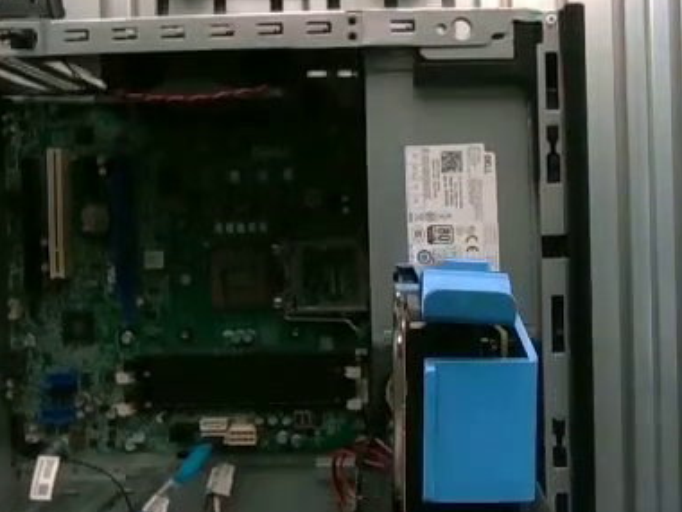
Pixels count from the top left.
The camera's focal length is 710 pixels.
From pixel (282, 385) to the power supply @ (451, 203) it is 205 mm.
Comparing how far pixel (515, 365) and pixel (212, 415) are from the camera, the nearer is pixel (515, 365).
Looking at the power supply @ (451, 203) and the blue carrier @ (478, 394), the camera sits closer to the blue carrier.
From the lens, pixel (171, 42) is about 325 mm away.
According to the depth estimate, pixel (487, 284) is 129 mm from the camera.
